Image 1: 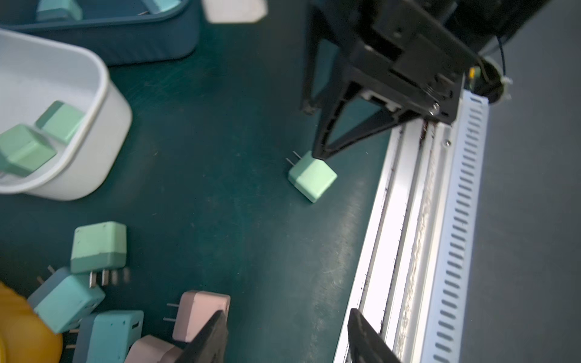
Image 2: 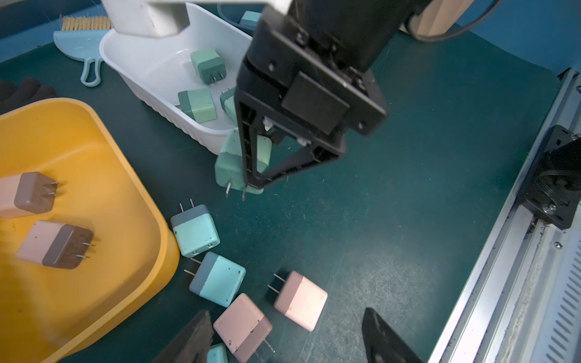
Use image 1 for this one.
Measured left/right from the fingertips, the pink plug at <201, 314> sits 8 centimeters to the left.
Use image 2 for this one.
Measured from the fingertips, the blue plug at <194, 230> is 16 centimeters away.
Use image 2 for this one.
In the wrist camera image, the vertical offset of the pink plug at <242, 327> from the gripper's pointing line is 11 centimeters down.
